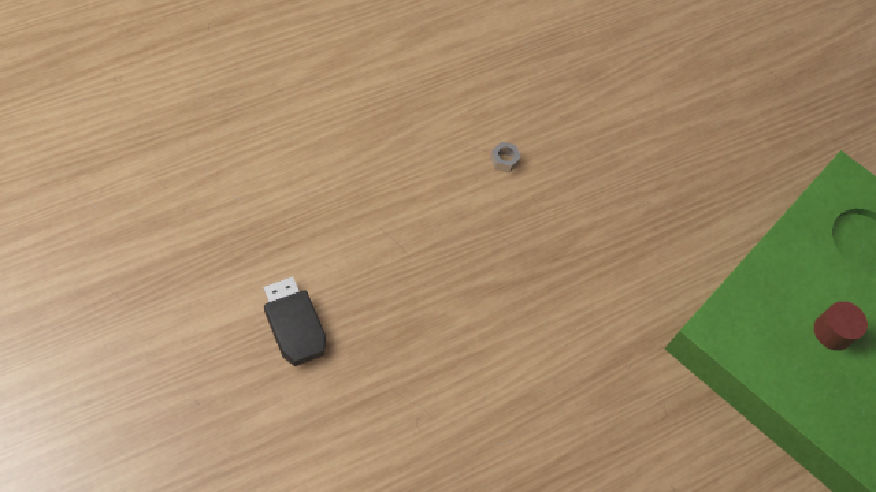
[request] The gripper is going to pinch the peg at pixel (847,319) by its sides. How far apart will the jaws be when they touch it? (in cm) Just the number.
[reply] 1.8
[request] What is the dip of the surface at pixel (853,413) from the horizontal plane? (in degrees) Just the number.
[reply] 0
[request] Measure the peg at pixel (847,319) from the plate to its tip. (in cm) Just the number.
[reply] 1.4
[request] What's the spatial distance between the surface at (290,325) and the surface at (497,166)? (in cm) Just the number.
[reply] 13.2
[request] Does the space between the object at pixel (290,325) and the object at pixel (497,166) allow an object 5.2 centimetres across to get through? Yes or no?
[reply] Yes
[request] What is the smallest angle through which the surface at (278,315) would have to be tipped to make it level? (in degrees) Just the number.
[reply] 1
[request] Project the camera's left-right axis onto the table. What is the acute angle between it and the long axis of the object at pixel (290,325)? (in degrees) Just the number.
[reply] 66
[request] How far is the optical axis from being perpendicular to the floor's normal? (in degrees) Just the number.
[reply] 62
